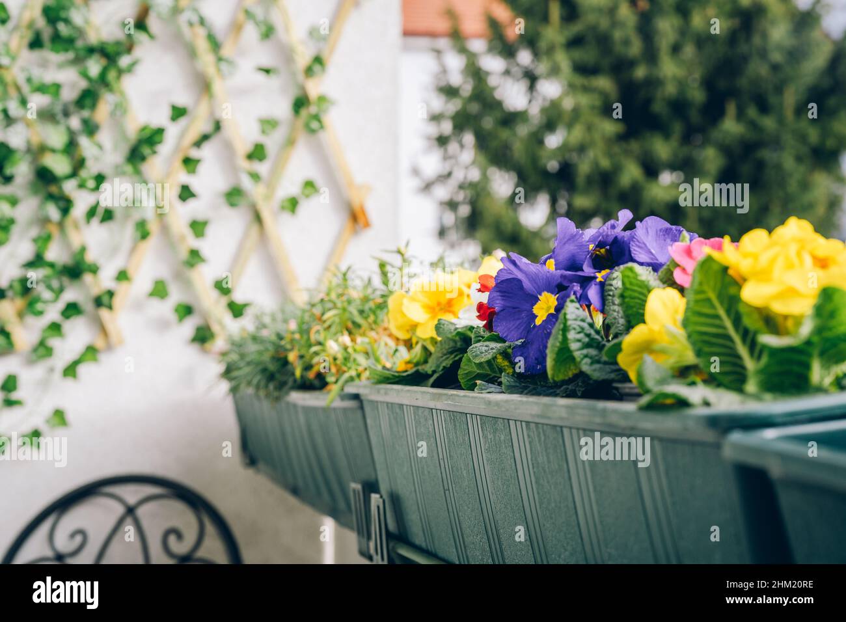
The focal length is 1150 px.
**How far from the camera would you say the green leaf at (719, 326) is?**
Looks like 0.768 m.

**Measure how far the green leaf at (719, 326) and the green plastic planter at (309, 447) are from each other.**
Just about 0.752 m.

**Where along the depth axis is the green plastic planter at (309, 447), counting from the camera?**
Approximately 1.421 m.

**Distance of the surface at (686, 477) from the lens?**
Estimated at 0.737 m.

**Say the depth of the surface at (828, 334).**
I'd estimate 0.741 m.

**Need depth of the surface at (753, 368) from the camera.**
About 0.755 m.

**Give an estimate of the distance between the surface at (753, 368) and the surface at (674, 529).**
I'd say 0.117 m.

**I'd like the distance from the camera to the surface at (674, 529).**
It's about 0.753 m away.

